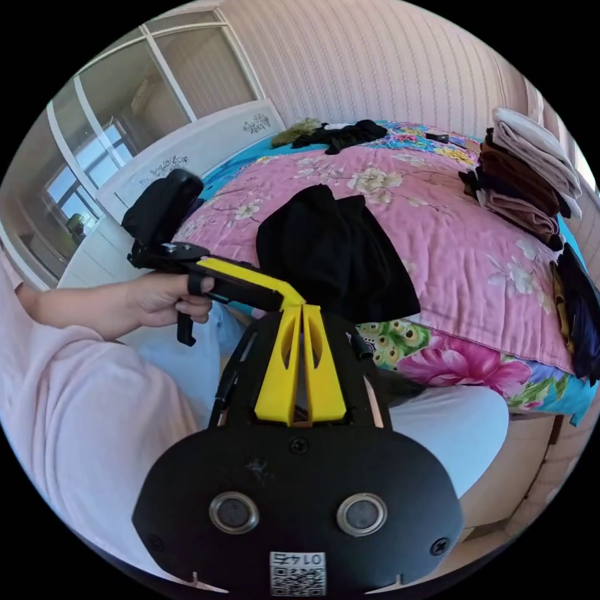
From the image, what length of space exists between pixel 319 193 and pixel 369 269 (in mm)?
205

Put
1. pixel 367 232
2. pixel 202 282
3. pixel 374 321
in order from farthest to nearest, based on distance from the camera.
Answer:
pixel 367 232
pixel 374 321
pixel 202 282

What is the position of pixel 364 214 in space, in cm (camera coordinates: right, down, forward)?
(13.4, -17.9, 33.6)

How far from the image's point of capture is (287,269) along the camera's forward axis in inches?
11.77

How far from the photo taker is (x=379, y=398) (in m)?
0.061

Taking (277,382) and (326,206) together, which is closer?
(277,382)

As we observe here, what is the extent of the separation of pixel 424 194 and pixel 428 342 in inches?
14.77

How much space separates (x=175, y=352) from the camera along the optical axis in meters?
0.280

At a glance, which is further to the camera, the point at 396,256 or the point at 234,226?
the point at 234,226

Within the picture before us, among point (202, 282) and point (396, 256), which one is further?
point (396, 256)

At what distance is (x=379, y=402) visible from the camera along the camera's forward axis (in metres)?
0.060

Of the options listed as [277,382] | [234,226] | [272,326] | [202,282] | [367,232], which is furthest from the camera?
[234,226]

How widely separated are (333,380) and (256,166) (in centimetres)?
110.0

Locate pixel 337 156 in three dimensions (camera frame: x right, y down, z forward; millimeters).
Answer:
(152, -584, 583)

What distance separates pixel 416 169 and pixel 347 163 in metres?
0.246

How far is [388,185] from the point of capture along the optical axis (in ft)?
1.299

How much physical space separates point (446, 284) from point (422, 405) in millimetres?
186

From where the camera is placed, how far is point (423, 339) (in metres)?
0.220

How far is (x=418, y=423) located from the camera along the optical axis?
0.180 m

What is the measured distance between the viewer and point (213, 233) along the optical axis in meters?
0.496

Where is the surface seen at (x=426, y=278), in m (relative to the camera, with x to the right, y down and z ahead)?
(0.196, -0.035, 0.235)

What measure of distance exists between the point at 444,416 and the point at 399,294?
0.195 metres

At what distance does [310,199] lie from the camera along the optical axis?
33.9 cm
